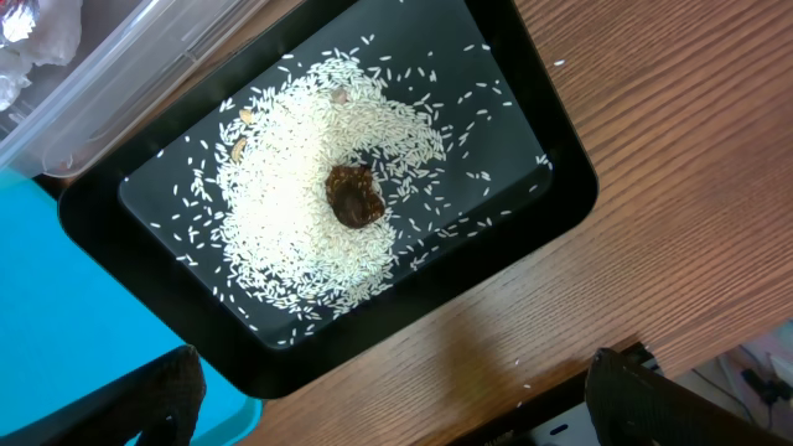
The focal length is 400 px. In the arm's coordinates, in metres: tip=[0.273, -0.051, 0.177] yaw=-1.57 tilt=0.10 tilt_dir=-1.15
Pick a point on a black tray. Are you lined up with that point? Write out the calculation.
Black tray: at (268, 367)
Going straight down, the gripper lands at: (369, 169)
Offset right in the image ≈ -0.080 m
Offset up in the image ≈ -0.148 m
Image right, in the arm's axes = (cos(yaw), sin(yaw)) = (cos(-1.57), sin(-1.57)) = (0.001, -1.000)
Image up, in the arm's axes = (-sin(yaw), cos(yaw)) = (1.000, 0.001)
Move = offset right · image right + offset up · image up = -0.080 · (0.001, -1.000) + (-0.148) · (1.000, 0.001) = (-0.148, 0.080) m
New position = tip + move = (0.273, -0.051) + (-0.148, 0.080) = (0.125, 0.029) m
Distance to move = √((-0.148)² + 0.080²) = 0.168 m
Lined up (within 0.02 m)? 0.168 ≥ 0.02, so no
